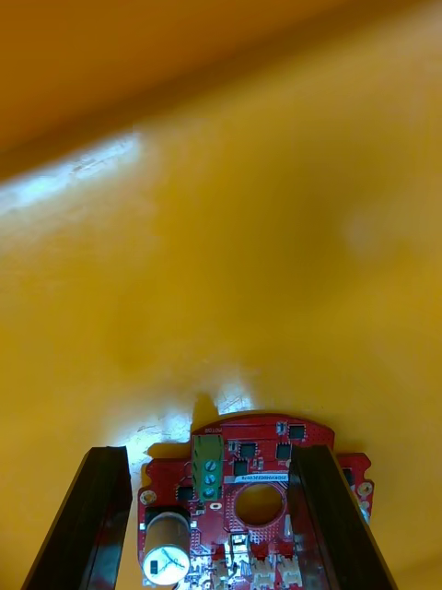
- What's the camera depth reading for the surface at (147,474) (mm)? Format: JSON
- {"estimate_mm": 133}
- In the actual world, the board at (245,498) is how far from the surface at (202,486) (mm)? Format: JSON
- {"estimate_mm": 27}
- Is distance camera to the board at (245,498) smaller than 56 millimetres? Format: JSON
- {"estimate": false}
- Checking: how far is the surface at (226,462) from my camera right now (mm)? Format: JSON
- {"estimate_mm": 134}
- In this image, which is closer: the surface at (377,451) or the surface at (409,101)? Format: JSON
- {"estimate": "surface at (409,101)"}
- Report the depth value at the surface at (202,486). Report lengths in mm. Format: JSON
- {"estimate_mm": 124}
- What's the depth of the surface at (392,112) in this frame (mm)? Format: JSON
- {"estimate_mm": 104}
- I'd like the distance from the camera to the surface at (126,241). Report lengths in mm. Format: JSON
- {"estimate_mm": 109}
